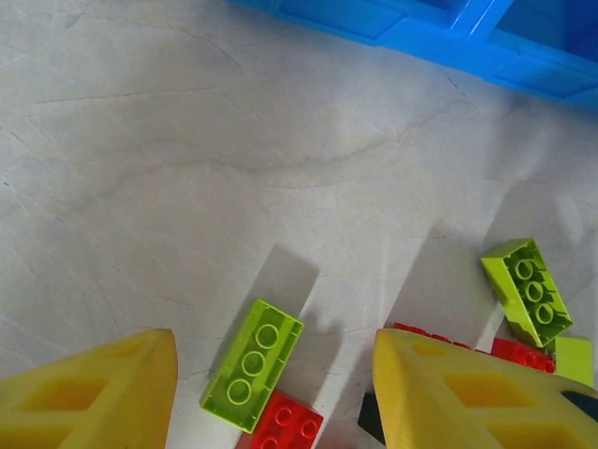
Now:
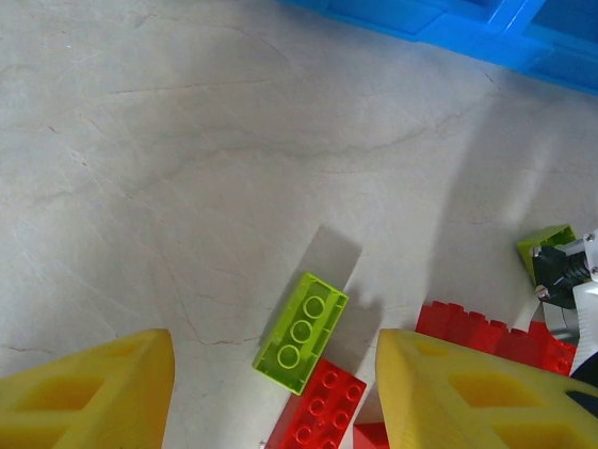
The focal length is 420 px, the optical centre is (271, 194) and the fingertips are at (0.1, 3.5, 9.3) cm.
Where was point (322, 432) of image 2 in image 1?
out of view
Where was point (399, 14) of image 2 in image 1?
[357, 17]
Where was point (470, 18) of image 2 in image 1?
[432, 22]
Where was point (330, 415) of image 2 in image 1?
out of view
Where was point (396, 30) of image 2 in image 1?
[355, 34]
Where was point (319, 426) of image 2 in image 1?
out of view
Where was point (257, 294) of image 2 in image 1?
[205, 323]
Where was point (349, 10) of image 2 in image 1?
[304, 11]
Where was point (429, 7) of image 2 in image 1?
[388, 11]
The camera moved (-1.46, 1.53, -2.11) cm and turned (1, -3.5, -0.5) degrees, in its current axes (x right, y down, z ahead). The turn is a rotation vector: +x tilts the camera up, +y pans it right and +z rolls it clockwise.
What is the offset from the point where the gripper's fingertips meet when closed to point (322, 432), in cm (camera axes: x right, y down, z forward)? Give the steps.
Same point in image 1: out of view, so can't triangulate
Depth ≈ 23.1 cm
Right of the camera = (x − centre x) × depth ÷ focal length = (322 − 271) × 23.1 ÷ 420 = 2.8 cm
Down from the camera = (y − centre y) × depth ÷ focal length = (432 − 194) × 23.1 ÷ 420 = 13.1 cm
Offset = (right, down, depth) − fingertips = (2.8, 13.1, 23.1) − (0.1, 3.5, 9.3) = (2.7, 9.6, 13.8) cm
Would closing now pinch that exact spot? no
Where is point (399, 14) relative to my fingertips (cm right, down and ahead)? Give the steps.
Same point in image 1: (357, 17)
Lens distortion: small
Without the rotation = (357, 17) rotated by (-1, 3.5, 0.5) degrees = (385, 24)
Parallax in x = 385 − 399 = -14 px
Pixels from centre = 385 − 271 = 114 px
Depth = (focal length × move right − pixels from centre × move ahead) ÷ parallax = (420 × (-1.46) − 114 × (-2.11)) ÷ (-14) = (-613.2 − (-240.54)) ÷ (-14) = -372.66 ÷ (-14) = 26.6 cm
Right of the camera = (x − centre x) × depth ÷ focal length = (399 − 271) × 26.6 ÷ 420 = 8.1 cm
Down from the camera = (y − centre y) × depth ÷ focal length = (14 − 194) × 26.6 ÷ 420 = -11.4 cm
Offset = (right, down, depth) − fingertips = (8.1, -11.4, 26.6) − (0.1, 3.5, 9.3) = (8.0, -14.9, 17.3) cm
Would closing now pinch that exact spot? no
